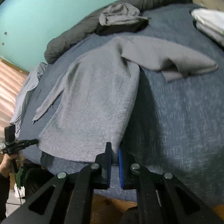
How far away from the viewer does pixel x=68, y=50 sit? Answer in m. 0.959
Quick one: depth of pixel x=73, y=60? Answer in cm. 70.2
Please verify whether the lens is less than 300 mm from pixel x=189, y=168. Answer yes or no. yes
